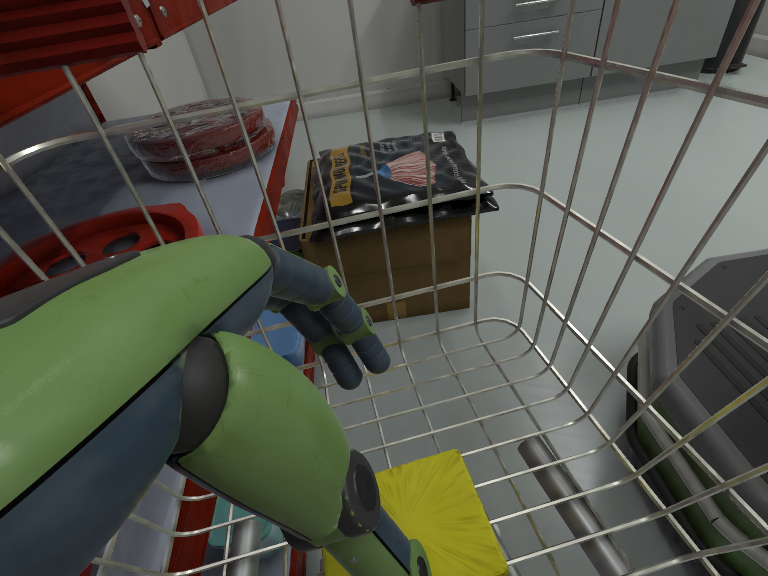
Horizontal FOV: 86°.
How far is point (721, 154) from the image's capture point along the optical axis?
154.2 centimetres

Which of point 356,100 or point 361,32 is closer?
point 361,32

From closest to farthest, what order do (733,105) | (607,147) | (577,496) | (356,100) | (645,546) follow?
(577,496) < (645,546) < (607,147) < (733,105) < (356,100)

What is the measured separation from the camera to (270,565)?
0.572 meters

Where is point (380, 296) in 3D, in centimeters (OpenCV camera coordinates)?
(-0.9, 2.1, 102.6)

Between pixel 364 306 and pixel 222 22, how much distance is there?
7.967ft

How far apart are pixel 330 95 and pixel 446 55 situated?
27.13 inches

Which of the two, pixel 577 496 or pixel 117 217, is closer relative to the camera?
pixel 577 496

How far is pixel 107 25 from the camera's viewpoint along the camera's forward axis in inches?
7.31

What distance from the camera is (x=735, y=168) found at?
1.454 metres

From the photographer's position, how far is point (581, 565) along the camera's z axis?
2.060 feet

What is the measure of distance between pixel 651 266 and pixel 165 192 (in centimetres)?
83.7

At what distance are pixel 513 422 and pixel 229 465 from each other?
83.0 centimetres

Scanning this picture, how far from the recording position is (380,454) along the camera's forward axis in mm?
803

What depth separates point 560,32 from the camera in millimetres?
1823

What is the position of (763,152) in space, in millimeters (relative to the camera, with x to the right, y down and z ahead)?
(133, -48, 145)

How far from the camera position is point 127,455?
0.057 meters

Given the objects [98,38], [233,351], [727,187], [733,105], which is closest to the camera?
[233,351]

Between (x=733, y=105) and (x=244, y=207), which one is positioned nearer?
(x=244, y=207)

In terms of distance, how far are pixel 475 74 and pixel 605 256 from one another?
3.838 ft

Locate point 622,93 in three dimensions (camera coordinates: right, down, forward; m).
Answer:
(1.206, -0.983, 2.083)

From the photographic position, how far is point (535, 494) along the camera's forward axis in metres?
0.713

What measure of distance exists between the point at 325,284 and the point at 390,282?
14.7cm
